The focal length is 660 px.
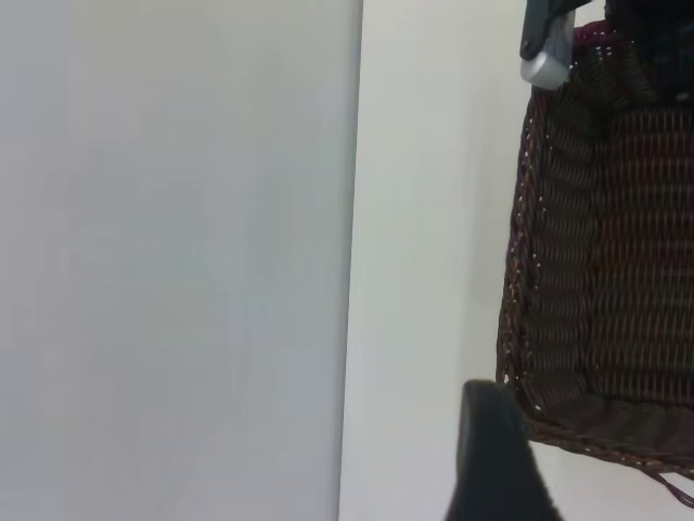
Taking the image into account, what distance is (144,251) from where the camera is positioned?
22.14 inches

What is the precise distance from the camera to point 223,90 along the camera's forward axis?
2.076ft

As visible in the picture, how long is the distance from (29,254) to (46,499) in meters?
0.181

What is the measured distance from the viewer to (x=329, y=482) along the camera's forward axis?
0.763 m

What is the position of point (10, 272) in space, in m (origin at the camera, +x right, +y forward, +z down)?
(-0.242, 0.473, 0.003)

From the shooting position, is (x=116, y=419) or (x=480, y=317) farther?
(x=480, y=317)

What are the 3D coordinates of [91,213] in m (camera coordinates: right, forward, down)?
(-0.205, 0.523, -0.043)

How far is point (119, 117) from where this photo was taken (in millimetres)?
542

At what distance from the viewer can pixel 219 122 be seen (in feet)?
2.060

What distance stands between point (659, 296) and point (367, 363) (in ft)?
1.105

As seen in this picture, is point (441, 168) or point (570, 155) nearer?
point (570, 155)

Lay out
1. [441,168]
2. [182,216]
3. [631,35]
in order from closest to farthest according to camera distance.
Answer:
[631,35], [182,216], [441,168]

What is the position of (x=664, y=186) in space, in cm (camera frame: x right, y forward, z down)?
(25.8, 55.9, -6.9)

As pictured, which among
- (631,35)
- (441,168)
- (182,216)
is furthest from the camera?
(441,168)

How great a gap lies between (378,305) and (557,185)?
0.935ft

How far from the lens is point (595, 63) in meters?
0.511

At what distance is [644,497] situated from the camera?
0.591 meters

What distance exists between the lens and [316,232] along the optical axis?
2.439 ft

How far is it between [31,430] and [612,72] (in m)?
0.512

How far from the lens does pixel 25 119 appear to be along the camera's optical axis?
0.480 metres

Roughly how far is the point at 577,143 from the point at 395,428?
368mm

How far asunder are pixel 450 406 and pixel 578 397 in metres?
0.175
